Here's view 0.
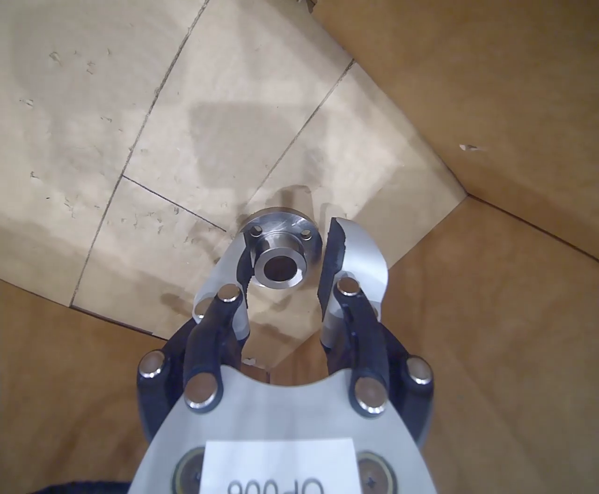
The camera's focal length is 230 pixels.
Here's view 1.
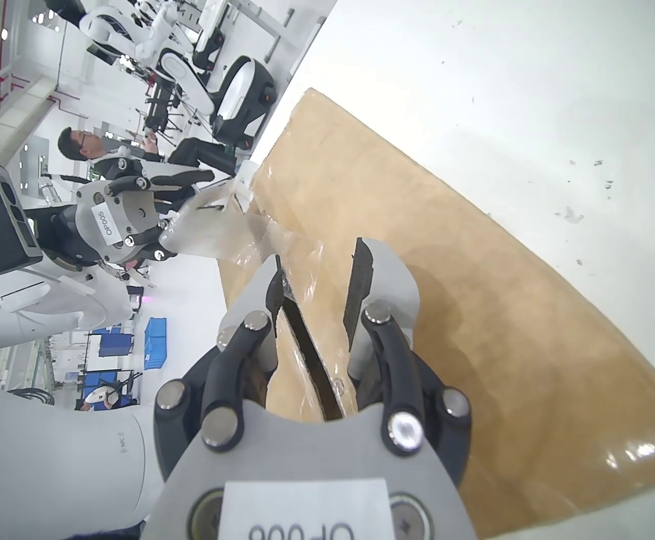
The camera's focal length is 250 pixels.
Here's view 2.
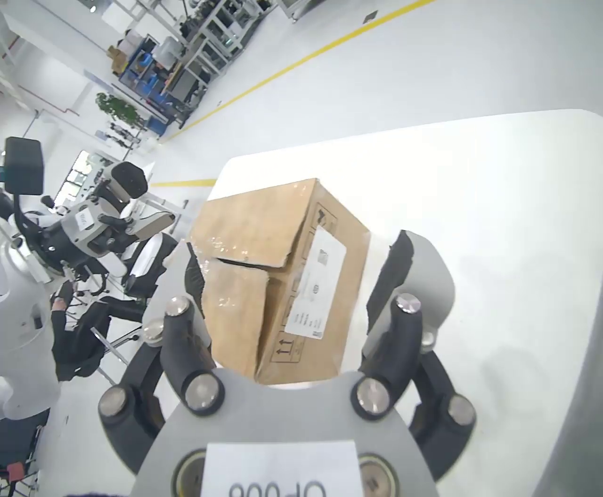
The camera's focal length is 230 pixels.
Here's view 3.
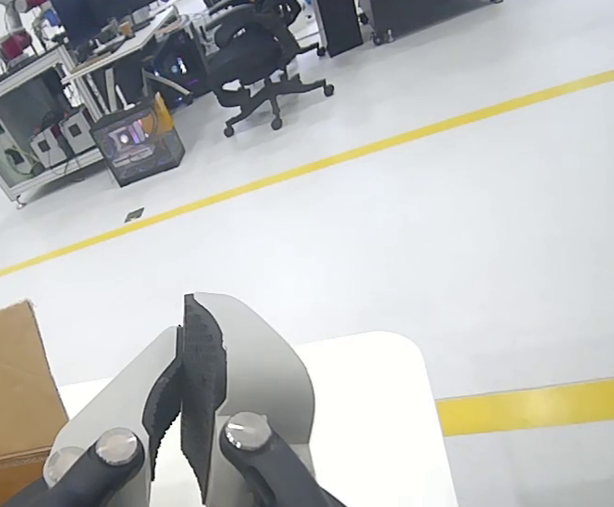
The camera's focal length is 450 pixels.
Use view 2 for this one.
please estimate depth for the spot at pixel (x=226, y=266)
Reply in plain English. The spot at pixel (x=226, y=266) is at a depth of 31.2 cm.
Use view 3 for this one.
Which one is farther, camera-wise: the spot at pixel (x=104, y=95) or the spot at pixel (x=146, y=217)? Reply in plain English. Seen from the camera, of the spot at pixel (x=104, y=95) and the spot at pixel (x=146, y=217) the further one is the spot at pixel (x=104, y=95).
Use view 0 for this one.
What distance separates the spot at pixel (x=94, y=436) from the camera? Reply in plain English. Seen from the camera, the spot at pixel (x=94, y=436) lies at a depth of 11.4 cm.
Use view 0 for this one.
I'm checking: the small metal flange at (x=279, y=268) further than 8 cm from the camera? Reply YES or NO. YES
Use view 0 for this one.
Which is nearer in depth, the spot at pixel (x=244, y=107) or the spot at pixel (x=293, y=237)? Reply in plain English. Looking at the spot at pixel (x=244, y=107) and the spot at pixel (x=293, y=237), what sits nearer the lens is the spot at pixel (x=244, y=107).
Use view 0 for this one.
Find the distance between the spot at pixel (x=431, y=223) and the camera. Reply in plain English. The camera sees the spot at pixel (x=431, y=223) at a depth of 14.7 cm.
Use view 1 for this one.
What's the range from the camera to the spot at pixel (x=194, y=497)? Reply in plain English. Seen from the camera, the spot at pixel (x=194, y=497) lies at a depth of 4.8 cm.
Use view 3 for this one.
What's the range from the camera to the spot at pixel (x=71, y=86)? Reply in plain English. Seen from the camera, the spot at pixel (x=71, y=86) lies at a depth of 348.3 cm.
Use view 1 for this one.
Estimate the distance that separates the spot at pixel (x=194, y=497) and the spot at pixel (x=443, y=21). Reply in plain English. Measured point to point, the spot at pixel (x=194, y=497) and the spot at pixel (x=443, y=21) are 48.8 cm apart.
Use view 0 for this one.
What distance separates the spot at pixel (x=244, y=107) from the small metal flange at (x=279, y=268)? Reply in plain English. The straight-line distance between the spot at pixel (x=244, y=107) and the small metal flange at (x=279, y=268) is 8.2 cm.
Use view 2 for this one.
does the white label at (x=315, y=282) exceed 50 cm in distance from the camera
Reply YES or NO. NO
